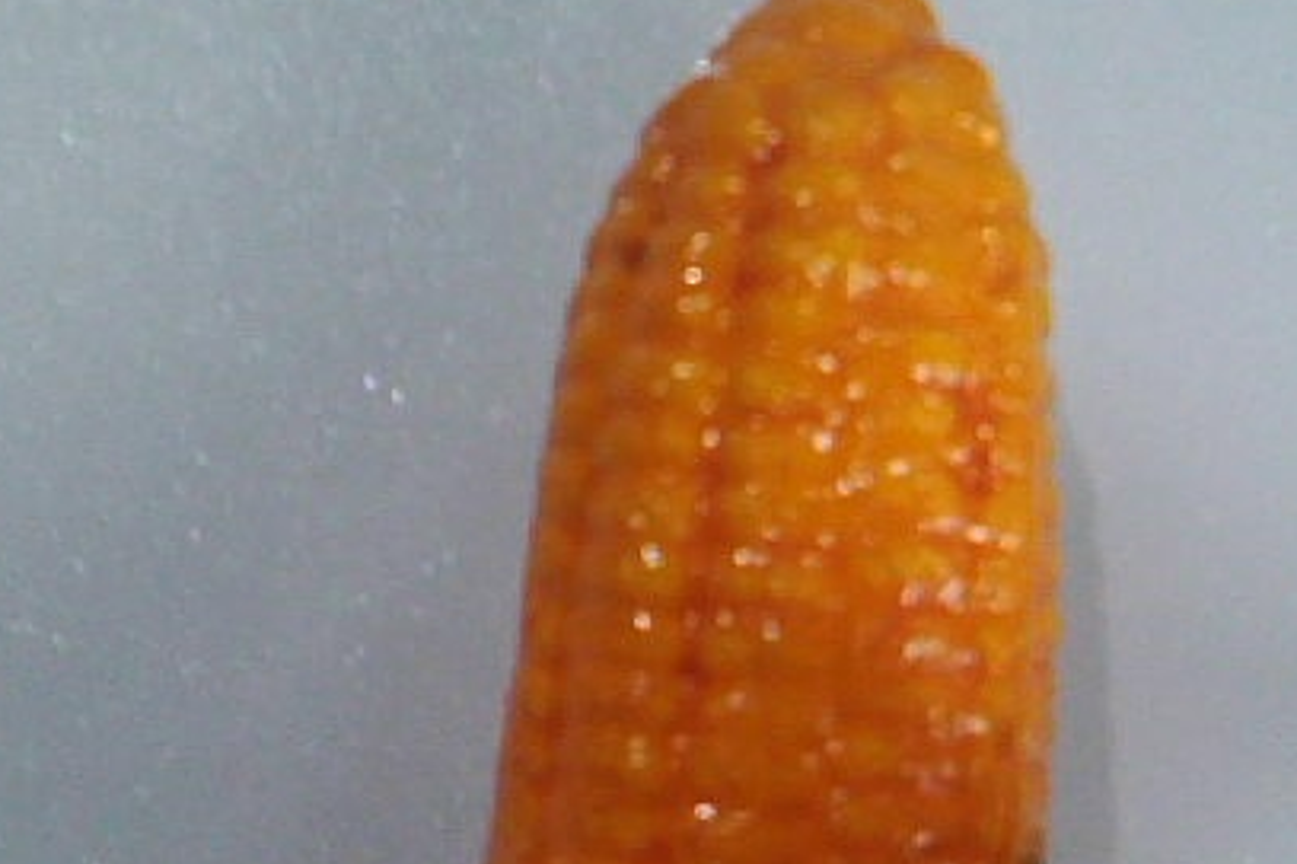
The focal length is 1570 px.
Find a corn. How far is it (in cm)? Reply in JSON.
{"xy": [772, 712], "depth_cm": 9.6}
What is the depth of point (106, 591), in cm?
15.0
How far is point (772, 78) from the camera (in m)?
0.105
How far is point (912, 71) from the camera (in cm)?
10.6
